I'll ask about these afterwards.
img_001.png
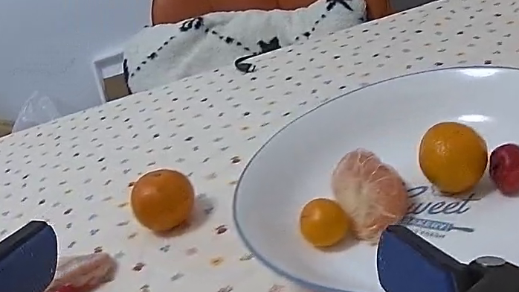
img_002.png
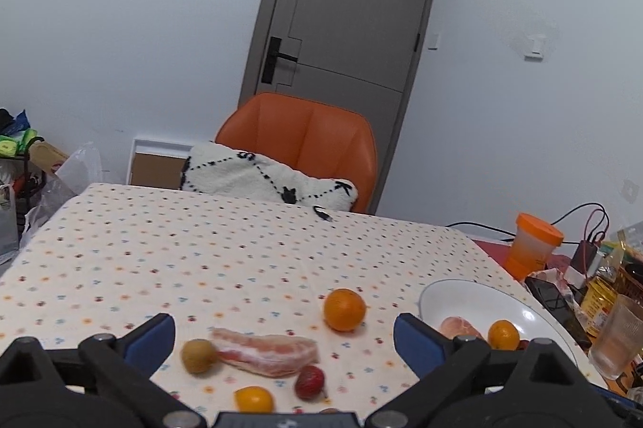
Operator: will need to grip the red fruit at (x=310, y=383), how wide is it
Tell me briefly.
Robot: The red fruit at (x=310, y=383) is approximately 2.2 centimeters in width.
